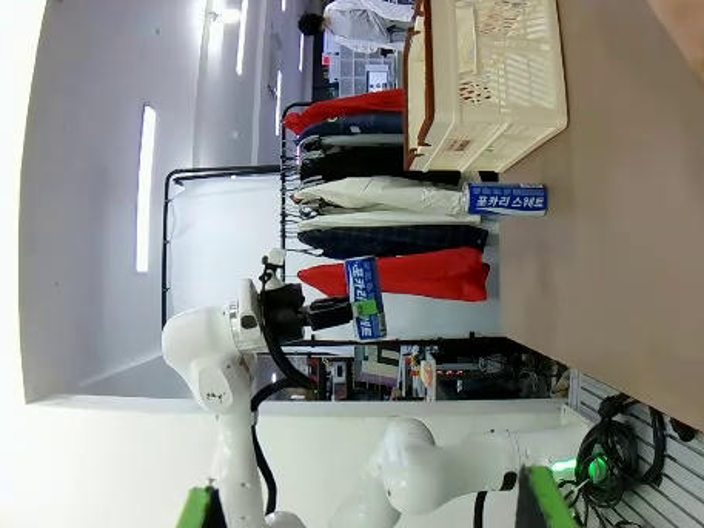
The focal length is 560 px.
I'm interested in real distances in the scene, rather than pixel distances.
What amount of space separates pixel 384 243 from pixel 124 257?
1.79m

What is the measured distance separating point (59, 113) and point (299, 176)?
1.27 m

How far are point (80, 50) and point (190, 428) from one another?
197.1 centimetres

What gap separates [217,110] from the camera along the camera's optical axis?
16.459 ft

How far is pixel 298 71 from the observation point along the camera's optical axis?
8758 mm

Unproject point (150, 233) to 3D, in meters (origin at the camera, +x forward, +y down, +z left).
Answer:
(3.562, -0.226, 1.360)

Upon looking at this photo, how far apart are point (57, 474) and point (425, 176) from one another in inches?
77.02

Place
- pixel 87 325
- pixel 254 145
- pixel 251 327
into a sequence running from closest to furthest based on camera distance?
pixel 251 327, pixel 87 325, pixel 254 145

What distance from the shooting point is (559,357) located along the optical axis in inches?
30.99

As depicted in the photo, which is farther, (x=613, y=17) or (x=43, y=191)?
(x=43, y=191)

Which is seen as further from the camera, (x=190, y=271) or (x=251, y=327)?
(x=190, y=271)

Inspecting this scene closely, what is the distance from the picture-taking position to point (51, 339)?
2312 mm

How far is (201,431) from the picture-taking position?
1994mm

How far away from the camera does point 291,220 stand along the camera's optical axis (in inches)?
93.43

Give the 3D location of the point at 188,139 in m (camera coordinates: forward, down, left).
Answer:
(4.293, -1.027, 1.325)

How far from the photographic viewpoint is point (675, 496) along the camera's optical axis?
63.1cm

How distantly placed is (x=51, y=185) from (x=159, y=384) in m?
1.79

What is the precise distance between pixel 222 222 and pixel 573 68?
2.38 meters

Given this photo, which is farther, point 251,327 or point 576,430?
point 576,430

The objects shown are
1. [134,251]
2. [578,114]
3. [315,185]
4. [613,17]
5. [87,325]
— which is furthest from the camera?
[134,251]

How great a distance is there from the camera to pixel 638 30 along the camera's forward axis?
511 mm

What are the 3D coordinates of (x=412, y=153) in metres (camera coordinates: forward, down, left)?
(0.976, -0.200, -0.106)

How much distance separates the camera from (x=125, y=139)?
312.7 cm
